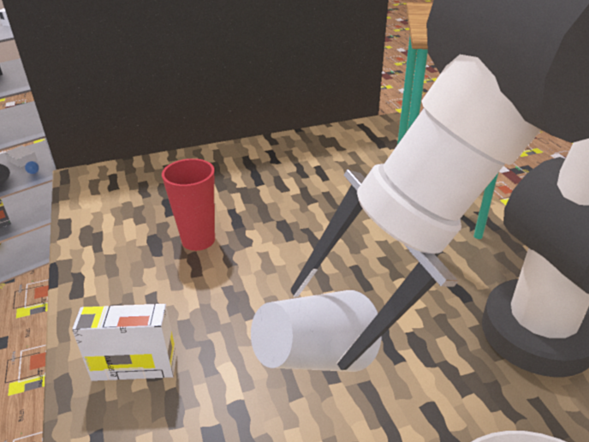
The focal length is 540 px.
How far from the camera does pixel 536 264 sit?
0.540 metres

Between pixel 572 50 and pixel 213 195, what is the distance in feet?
1.668

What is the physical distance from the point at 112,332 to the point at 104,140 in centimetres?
59.6

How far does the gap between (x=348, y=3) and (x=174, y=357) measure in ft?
2.486

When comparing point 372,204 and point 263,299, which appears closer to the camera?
point 372,204

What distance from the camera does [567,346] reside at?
1.834ft

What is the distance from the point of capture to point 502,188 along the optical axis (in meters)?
2.027

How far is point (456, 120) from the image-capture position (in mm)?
324

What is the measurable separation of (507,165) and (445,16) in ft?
6.493

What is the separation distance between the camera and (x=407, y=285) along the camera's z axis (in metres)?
0.373

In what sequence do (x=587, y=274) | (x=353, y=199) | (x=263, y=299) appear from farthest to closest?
(x=263, y=299) → (x=587, y=274) → (x=353, y=199)

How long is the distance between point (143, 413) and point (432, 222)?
0.363 m

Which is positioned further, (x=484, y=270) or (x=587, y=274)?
(x=484, y=270)

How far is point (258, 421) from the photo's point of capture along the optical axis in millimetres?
534

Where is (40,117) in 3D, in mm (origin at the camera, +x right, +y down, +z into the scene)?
(-456, -185, 970)

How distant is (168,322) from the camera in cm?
56.2

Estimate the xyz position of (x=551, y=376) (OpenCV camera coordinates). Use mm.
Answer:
(269, 162, 566)

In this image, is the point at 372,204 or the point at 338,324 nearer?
the point at 372,204

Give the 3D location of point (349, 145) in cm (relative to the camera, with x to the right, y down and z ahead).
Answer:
(10.0, -13.7, 98.0)

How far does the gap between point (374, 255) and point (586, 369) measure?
0.279m

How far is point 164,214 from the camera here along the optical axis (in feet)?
2.676

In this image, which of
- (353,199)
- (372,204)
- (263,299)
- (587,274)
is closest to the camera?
(372,204)

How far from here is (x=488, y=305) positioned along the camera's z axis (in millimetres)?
610
